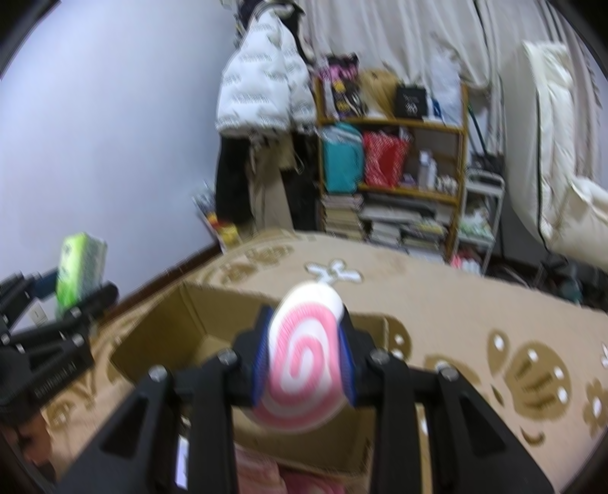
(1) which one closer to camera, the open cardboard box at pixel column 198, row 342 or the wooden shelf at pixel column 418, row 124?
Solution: open cardboard box
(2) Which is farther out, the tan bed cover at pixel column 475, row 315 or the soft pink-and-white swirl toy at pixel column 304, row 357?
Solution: tan bed cover
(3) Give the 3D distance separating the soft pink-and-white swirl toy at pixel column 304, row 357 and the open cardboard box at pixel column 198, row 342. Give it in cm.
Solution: 27.6
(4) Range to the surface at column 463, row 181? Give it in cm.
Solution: 79.8
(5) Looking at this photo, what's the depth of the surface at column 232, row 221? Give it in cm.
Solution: 116.2
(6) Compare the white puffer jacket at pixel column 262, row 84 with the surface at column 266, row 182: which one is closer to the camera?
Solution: white puffer jacket at pixel column 262, row 84
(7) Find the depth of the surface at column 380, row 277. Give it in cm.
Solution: 43.5
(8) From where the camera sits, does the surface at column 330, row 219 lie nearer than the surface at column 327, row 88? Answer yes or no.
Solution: no
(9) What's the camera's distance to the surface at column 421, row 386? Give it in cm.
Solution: 6.2
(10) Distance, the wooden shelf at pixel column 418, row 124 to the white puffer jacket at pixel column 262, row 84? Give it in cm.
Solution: 66.0
